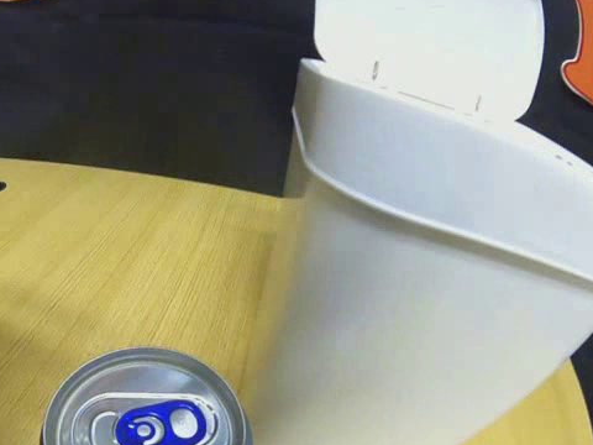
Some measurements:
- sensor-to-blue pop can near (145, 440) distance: 88 millimetres
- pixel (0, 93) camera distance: 462 millimetres
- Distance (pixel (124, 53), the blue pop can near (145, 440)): 505 millimetres
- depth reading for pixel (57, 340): 264 millimetres
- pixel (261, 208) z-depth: 519 millimetres
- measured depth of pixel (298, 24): 409 millimetres
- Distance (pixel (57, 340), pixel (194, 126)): 365 millimetres
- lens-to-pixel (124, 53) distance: 438 millimetres
